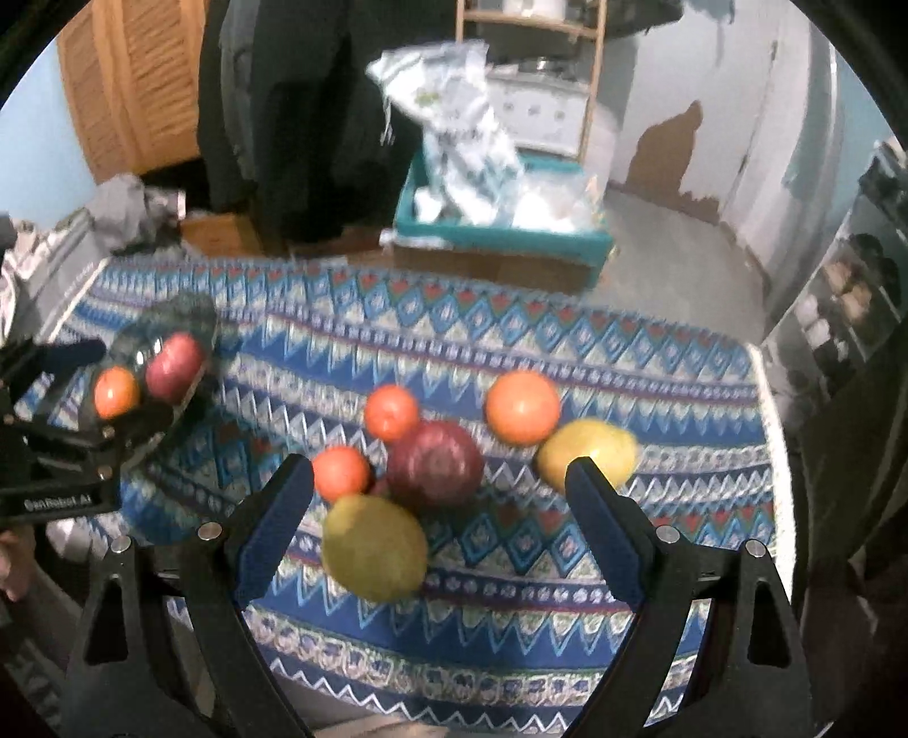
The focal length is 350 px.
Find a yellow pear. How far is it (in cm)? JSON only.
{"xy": [374, 548], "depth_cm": 18.3}
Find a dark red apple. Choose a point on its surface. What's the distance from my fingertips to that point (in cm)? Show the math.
Where the fingertips would meet: at (442, 463), depth ≈ 12.9 cm
Dark red apple: at (437, 454), depth ≈ 22.6 cm
Ahead = object depth - fingertip depth = 22.6 - 12.9 = 9.7 cm
Right of the fingertips ≈ -0.3 cm
Down from the fingertips ≈ 2.1 cm
Distance = √(ahead² + right² + down²) = √(9.7² + (-0.3)² + 2.1²) = 9.9 cm
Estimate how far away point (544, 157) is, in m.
0.638
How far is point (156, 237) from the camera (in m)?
0.695
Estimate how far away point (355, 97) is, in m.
0.481
